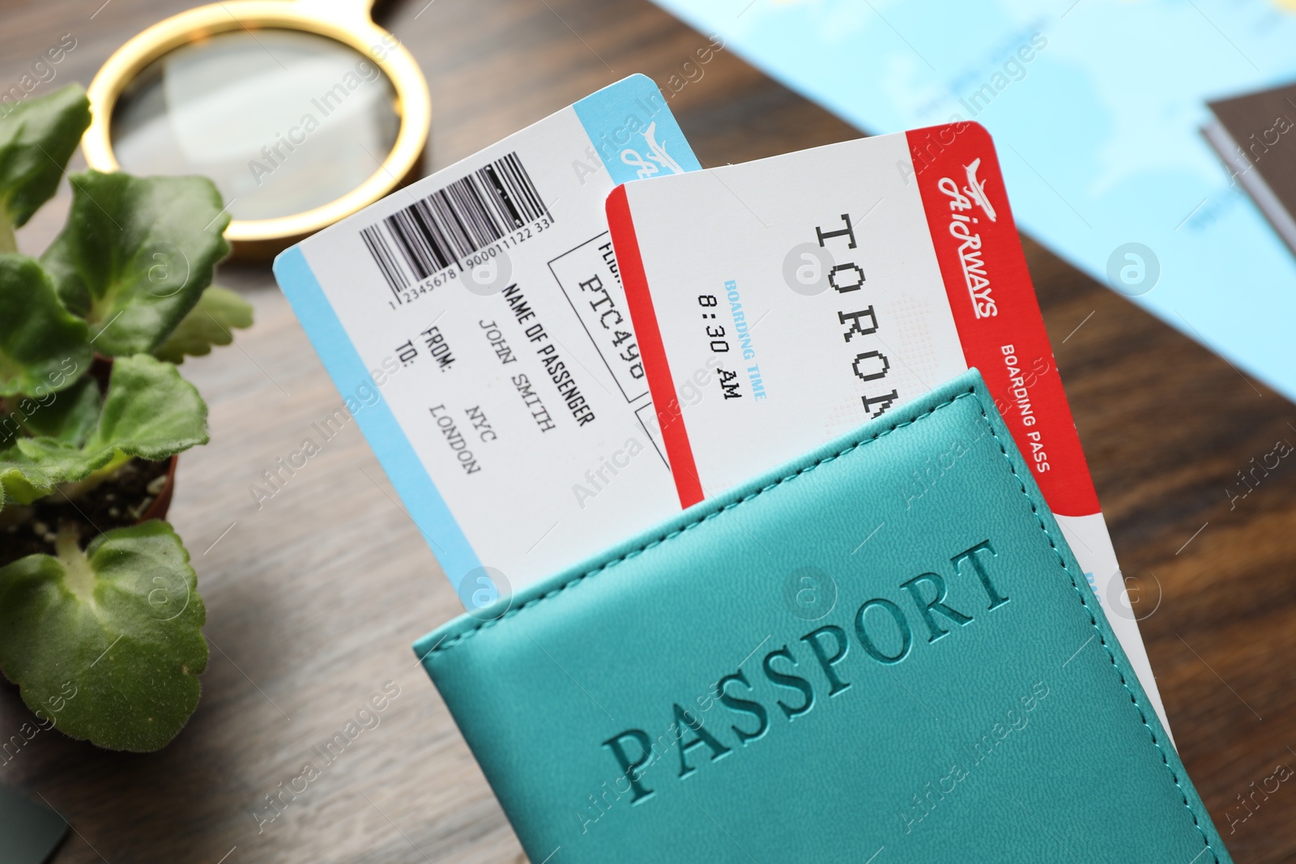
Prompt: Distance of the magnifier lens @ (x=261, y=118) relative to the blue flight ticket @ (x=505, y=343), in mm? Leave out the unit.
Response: 111

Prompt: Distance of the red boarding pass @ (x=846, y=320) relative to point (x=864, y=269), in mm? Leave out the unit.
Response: 9

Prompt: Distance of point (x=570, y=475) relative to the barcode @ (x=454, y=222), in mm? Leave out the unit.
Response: 47

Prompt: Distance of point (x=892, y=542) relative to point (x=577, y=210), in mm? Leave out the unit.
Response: 76

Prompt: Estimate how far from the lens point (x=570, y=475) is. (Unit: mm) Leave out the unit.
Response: 192

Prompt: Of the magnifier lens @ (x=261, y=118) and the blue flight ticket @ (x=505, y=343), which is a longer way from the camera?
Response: magnifier lens

